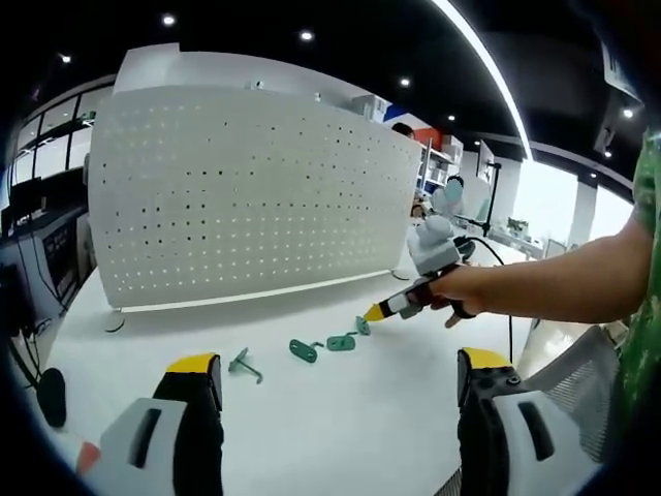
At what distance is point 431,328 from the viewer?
1.249 feet

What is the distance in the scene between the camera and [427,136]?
3941mm

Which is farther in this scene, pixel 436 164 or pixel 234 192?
pixel 436 164

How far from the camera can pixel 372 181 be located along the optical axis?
457 mm

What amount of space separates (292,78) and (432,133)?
10.810 feet

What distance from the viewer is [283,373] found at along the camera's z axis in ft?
0.810

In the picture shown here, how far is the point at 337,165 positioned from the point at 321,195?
66mm

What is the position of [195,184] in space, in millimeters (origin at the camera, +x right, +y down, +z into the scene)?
(-212, -104, 268)

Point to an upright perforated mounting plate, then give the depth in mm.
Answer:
(248, 196), 325 mm

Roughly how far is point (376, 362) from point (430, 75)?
381.4 centimetres

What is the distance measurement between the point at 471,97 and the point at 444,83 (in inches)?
24.63

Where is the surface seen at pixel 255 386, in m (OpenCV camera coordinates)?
(-0.098, 0.162, 0.217)

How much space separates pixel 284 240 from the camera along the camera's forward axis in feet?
1.289

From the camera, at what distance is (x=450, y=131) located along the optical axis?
4.093 metres

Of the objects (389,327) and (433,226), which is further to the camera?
(389,327)

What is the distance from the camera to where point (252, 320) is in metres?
0.334

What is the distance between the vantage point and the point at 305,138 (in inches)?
13.32

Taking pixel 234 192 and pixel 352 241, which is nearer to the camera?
pixel 234 192
